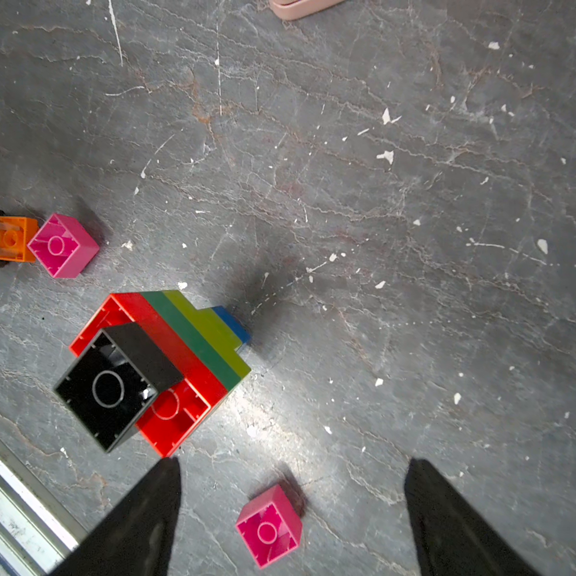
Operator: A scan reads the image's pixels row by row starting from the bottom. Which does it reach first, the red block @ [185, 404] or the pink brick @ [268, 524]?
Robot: the pink brick
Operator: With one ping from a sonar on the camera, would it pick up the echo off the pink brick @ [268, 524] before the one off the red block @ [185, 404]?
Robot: no
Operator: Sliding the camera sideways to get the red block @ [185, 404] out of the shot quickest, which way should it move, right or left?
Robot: right
